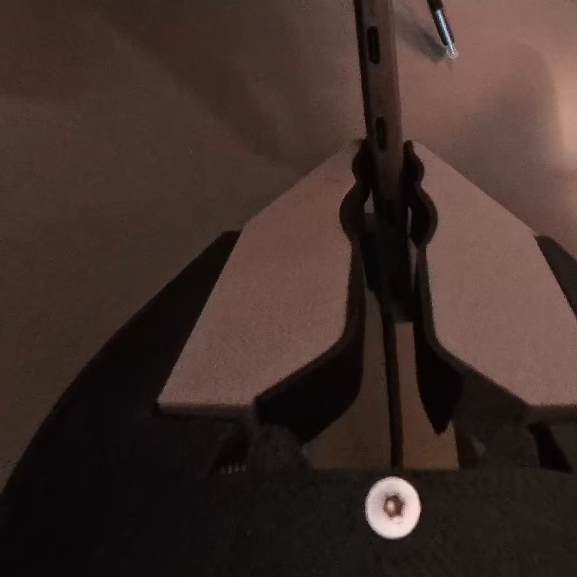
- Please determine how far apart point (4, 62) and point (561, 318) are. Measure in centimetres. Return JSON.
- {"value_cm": 15.2}
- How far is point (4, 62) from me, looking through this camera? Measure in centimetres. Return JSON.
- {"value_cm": 13.5}
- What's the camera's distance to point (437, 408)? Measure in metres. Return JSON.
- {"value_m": 0.082}
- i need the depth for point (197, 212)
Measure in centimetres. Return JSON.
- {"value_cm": 16.2}
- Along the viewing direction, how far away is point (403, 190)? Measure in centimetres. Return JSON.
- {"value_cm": 11.4}
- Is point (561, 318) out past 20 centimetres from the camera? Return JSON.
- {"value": false}
